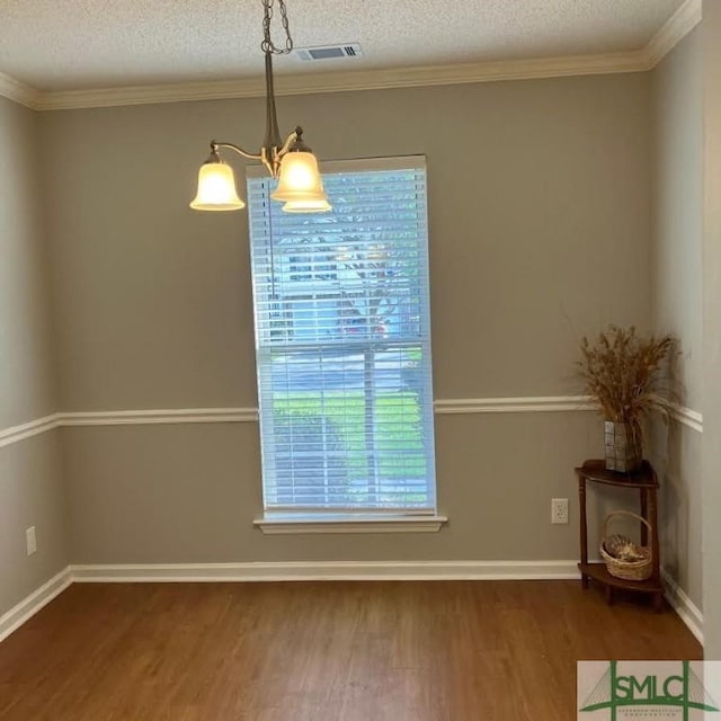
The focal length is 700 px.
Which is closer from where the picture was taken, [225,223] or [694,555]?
[694,555]

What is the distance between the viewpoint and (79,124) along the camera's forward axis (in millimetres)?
3387

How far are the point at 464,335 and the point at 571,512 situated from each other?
3.27 ft

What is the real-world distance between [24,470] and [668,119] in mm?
3255

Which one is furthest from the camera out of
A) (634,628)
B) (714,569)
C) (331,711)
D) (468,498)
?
(468,498)

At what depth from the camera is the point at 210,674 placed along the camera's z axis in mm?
2643

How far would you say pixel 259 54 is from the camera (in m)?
2.96

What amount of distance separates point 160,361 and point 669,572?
2.58 m

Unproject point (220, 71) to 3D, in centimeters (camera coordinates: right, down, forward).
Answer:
(-63, -130, 314)

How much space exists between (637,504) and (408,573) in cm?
115

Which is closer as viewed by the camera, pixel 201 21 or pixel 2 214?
pixel 201 21

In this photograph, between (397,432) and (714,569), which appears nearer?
(714,569)

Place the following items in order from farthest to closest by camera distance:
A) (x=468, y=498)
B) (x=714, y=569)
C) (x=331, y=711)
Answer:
(x=468, y=498), (x=331, y=711), (x=714, y=569)

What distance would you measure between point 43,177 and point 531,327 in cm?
249

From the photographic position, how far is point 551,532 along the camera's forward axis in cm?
337

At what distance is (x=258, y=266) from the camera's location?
11.1 feet

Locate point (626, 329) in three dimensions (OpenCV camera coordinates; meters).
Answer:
(1.24, -0.14, 3.24)

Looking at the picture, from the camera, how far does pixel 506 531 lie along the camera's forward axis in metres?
3.39

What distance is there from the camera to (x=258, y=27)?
267 cm

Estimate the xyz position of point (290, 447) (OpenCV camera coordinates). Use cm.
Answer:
(-35, 43, 346)

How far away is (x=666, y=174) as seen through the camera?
299cm

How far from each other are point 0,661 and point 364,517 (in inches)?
65.4

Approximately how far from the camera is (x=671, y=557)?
121 inches
